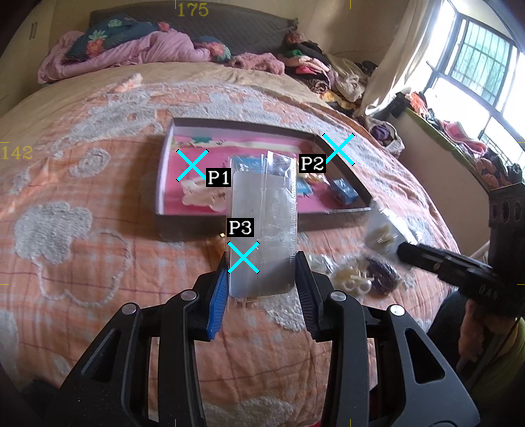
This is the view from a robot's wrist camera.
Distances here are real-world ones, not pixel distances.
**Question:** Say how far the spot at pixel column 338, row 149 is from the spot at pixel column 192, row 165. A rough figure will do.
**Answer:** 0.38 m.

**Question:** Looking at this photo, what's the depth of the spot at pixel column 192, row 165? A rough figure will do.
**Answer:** 0.28 m.

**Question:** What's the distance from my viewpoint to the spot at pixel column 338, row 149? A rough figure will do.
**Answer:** 0.49 m.

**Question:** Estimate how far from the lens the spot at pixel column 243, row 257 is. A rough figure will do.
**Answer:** 0.10 m.

